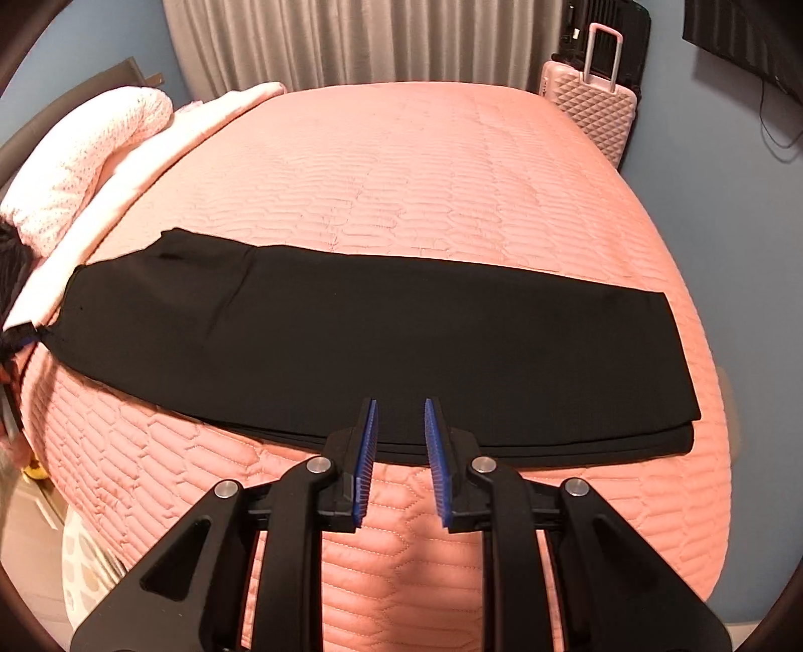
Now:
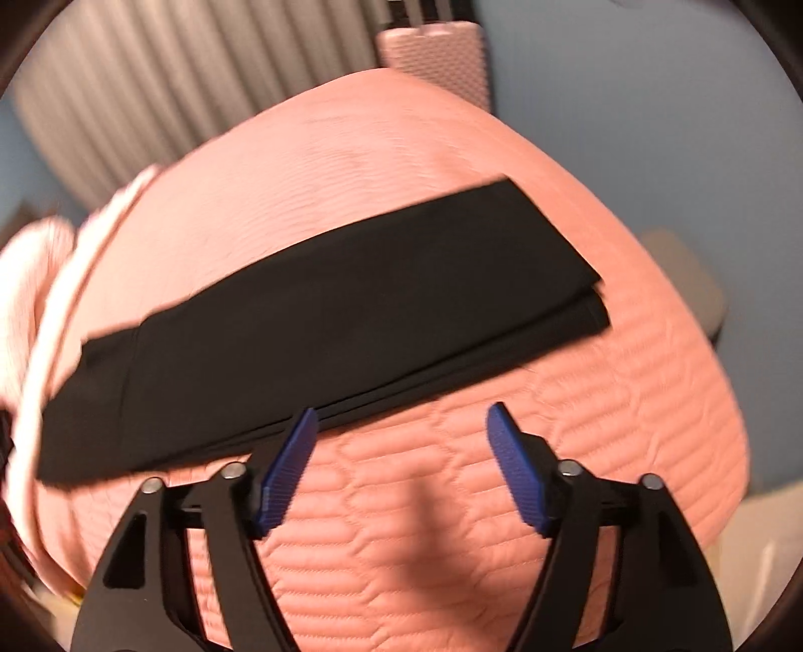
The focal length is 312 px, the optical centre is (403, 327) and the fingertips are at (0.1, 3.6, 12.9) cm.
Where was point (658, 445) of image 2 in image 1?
[687, 543]
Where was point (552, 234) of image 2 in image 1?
[681, 363]
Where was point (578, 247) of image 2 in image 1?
[694, 383]
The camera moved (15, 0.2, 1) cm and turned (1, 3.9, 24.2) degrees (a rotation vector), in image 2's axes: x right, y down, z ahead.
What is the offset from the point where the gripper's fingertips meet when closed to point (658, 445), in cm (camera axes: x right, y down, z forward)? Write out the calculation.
Same point in image 1: (687, 543)
Lens distortion: too large to triangulate
Depth by eye ≈ 15.3 cm
Right of the camera ≈ 18.1 cm
Down from the camera ≈ 8.3 cm
From the fingertips = (right, down, depth) − fingertips = (18.1, 8.3, 15.3) − (0.1, 3.6, 12.9) = (18.0, 4.7, 2.4) cm
Between the fingers? no
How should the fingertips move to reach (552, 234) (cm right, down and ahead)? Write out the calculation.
Same point in image 1: (681, 363)
Lens distortion: too large to triangulate
Depth by eye ≈ 26.7 cm
Right of the camera ≈ 14.4 cm
Down from the camera ≈ -9.0 cm
From the fingertips = (right, down, depth) − fingertips = (14.4, -9.0, 26.7) − (0.1, 3.6, 12.9) = (14.3, -12.6, 13.8) cm
Between the fingers? no
